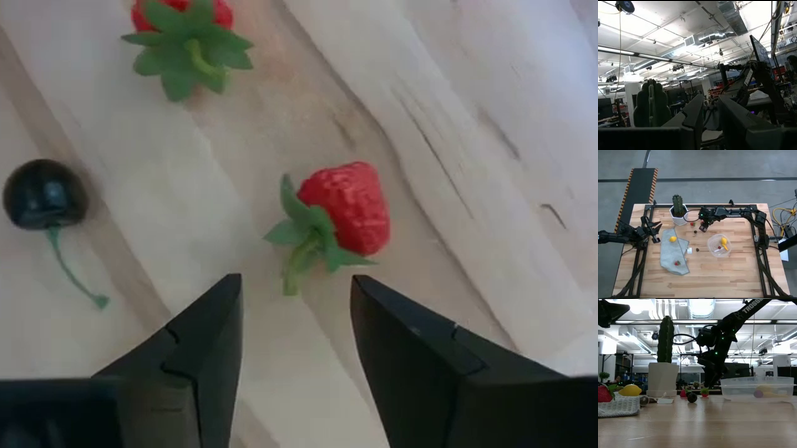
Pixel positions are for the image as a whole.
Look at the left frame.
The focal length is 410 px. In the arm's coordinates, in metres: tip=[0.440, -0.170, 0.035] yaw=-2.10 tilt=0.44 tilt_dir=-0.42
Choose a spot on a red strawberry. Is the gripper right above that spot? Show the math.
Red strawberry: at (342, 208)
Spot straight below the gripper: (302, 281)
Gap right in the picture ≈ 0.011 m
Gap up in the picture ≈ 0.024 m
Picture right, in the arm's axes = (cos(yaw), sin(yaw)) = (cos(-2.10), sin(-2.10)) = (-0.505, -0.863)
Picture up, in the arm's axes = (-sin(yaw), cos(yaw)) = (0.863, -0.505)
Move = gap right · picture right + gap up · picture up = 0.011 · (-0.505, -0.863) + 0.024 · (0.863, -0.505) = (0.015, -0.022) m
New position = tip + move = (0.440, -0.170) + (0.015, -0.022) = (0.455, -0.192) m
Distance to move = √(0.015² + (-0.022)²) = 0.027 m
Lined up (within 0.02 m)? 0.027 ≥ 0.02, so no
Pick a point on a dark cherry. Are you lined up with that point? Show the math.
Dark cherry: at (45, 197)
Spot straight below the gripper: (302, 281)
Gap right in the picture ≈ -0.085 m
Gap up in the picture ≈ 0.028 m
Picture right, in the arm's axes = (cos(yaw), sin(yaw)) = (cos(-2.10), sin(-2.10)) = (-0.505, -0.863)
Picture up, in the arm's axes = (-sin(yaw), cos(yaw)) = (0.863, -0.505)
Move = gap right · picture right + gap up · picture up = -0.085 · (-0.505, -0.863) + 0.028 · (0.863, -0.505) = (0.067, 0.059) m
New position = tip + move = (0.440, -0.170) + (0.067, 0.059) = (0.507, -0.111) m
Distance to move = √(0.067² + 0.059²) = 0.089 m
Lined up (within 0.02 m)? 0.089 ≥ 0.02, so no
